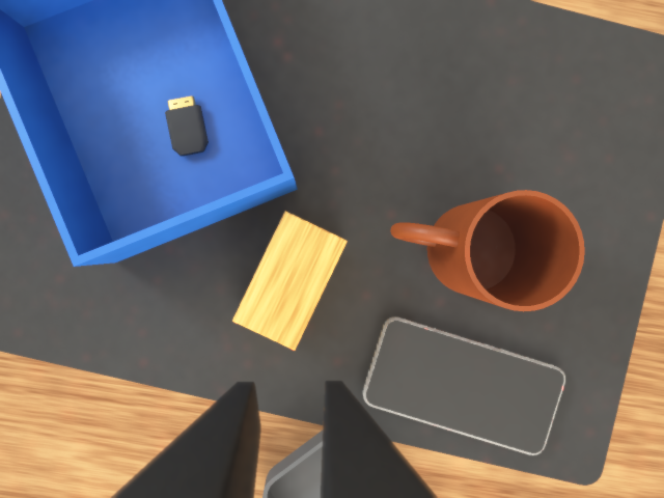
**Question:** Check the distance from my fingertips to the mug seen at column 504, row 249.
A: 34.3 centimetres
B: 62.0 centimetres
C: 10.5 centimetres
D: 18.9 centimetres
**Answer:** A

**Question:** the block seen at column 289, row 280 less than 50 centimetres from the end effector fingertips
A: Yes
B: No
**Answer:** A

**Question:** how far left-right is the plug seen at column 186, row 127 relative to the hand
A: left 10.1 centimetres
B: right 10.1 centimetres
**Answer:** A

